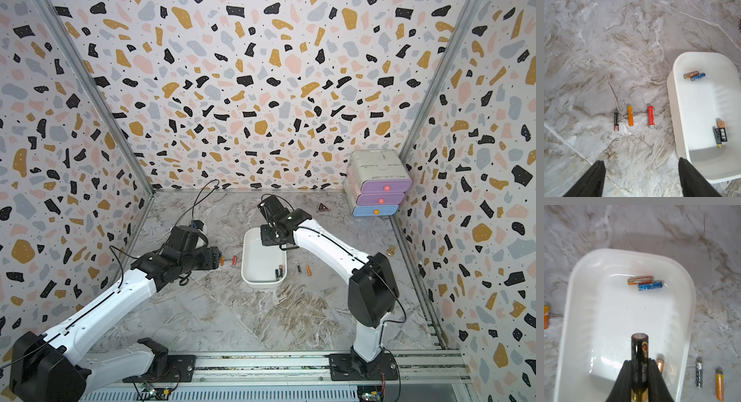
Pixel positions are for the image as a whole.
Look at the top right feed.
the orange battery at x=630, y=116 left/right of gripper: left
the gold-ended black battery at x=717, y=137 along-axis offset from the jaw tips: 0.15m
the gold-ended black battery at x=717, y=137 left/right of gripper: right
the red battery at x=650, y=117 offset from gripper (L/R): right 0.02m
